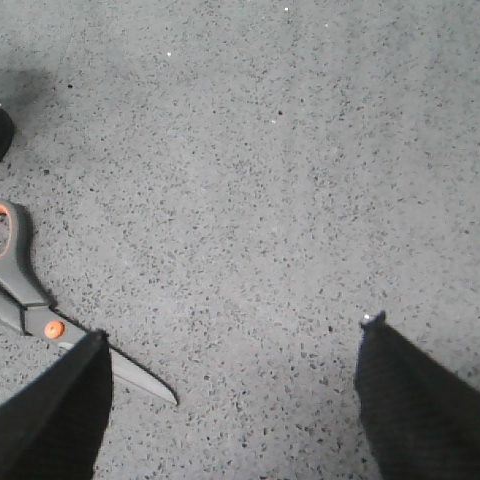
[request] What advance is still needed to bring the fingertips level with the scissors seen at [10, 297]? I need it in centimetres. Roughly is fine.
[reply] 16 centimetres
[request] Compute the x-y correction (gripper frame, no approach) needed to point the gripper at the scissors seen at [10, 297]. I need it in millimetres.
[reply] left: 131 millimetres, down: 67 millimetres
